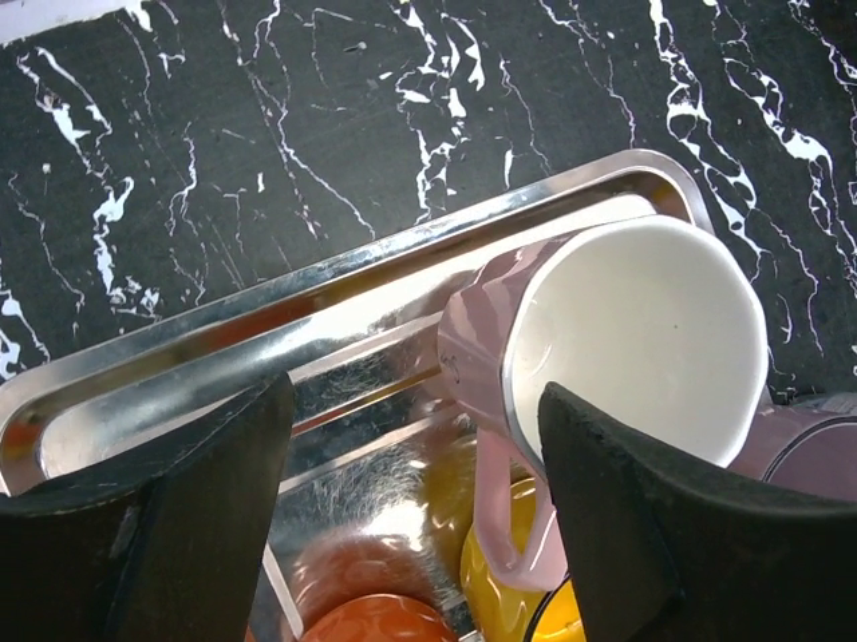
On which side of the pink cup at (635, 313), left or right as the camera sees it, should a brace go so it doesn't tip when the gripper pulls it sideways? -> left
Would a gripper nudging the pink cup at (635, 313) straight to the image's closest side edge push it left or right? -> right
